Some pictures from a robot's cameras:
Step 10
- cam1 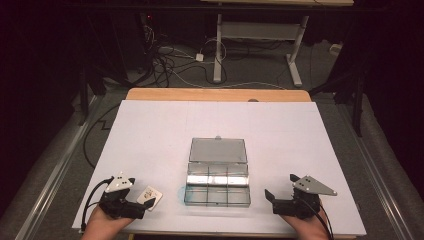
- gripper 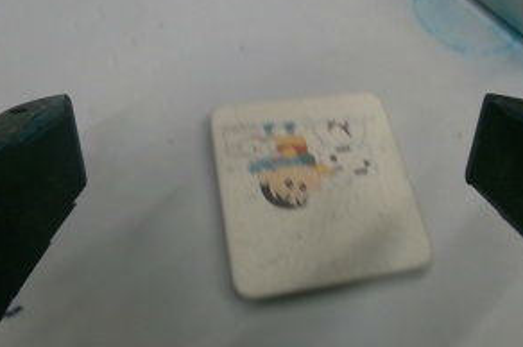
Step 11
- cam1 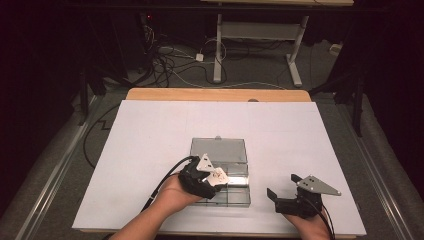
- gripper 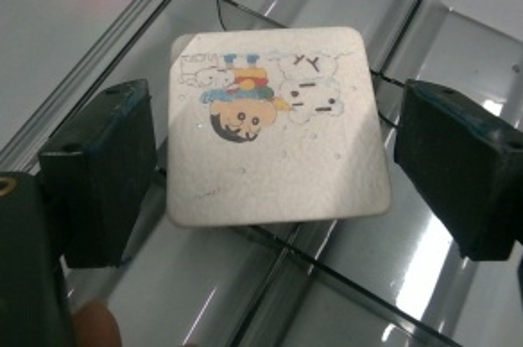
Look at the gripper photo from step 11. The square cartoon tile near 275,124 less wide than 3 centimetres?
no

